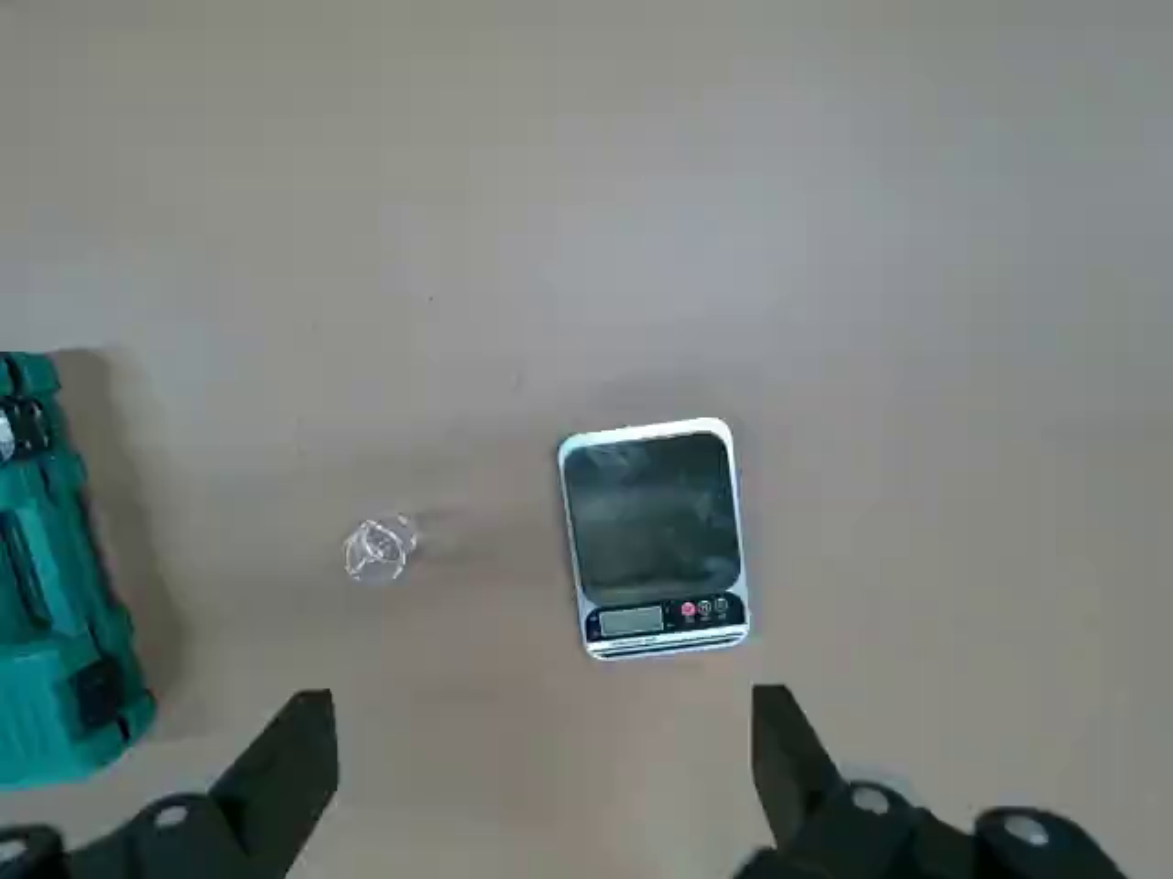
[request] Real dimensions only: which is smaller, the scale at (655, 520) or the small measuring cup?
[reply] The small measuring cup
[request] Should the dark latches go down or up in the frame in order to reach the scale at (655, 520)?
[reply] Up
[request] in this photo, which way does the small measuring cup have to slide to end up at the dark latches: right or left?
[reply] Left
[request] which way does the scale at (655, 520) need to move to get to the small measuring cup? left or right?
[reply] Left
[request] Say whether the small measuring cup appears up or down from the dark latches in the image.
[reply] Up
